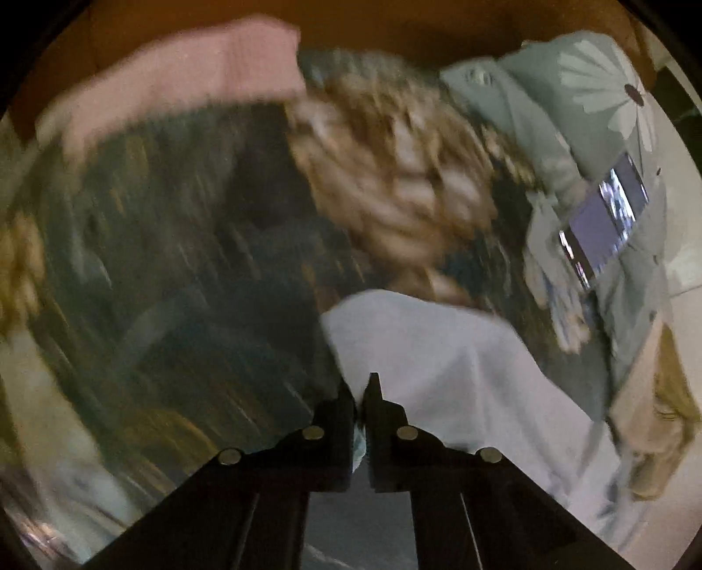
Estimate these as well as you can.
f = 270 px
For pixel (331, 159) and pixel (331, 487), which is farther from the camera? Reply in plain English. Pixel (331, 159), by depth.
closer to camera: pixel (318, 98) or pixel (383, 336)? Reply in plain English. Going with pixel (383, 336).
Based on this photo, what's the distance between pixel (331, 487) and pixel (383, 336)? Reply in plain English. Somewhere around 3.9 inches.
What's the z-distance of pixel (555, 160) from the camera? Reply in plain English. 9.6 inches.
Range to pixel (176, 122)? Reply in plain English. Depth: 5.5 inches.
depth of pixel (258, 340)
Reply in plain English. Somewhere near 5.3 inches.
